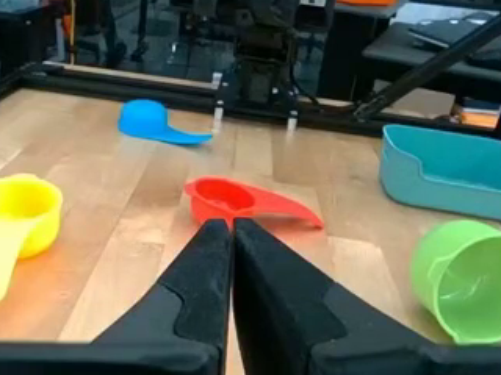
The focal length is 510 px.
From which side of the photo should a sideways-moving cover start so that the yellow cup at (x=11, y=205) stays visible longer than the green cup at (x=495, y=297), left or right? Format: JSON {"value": "right"}
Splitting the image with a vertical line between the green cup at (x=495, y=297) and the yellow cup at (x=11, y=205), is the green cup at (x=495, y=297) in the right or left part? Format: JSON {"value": "right"}
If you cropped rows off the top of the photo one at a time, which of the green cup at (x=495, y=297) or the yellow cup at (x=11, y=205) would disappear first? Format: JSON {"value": "the yellow cup"}
